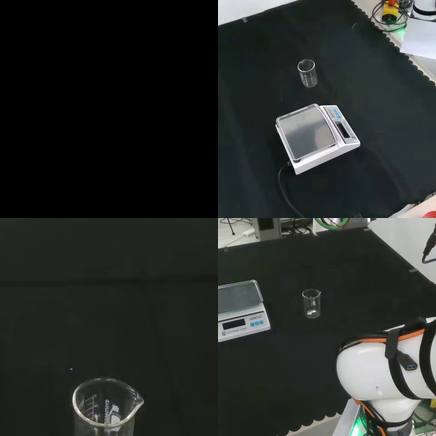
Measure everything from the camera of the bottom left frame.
(1) From where the camera stands, is pixel (209, 350) or pixel (136, 431) closer? Reply in plain English.
Solution: The nearer one is pixel (136, 431).
(2) nearer the camera? pixel (185, 219) or pixel (10, 417)
Reply in plain English.
Solution: Pixel (10, 417) is the nearer one.
(3) How far from the camera would you say pixel (73, 368) is? Reply in plain English.
Solution: Estimated at 65.3 cm.
(4) Tell me the distance from the viewpoint to pixel (193, 427). Reply in plain English.
Solution: I'd say 60.0 cm.
(5) For this image, determine the depth of pixel (176, 433). Reply in plain English.
Solution: The camera is 59.1 cm from pixel (176, 433).
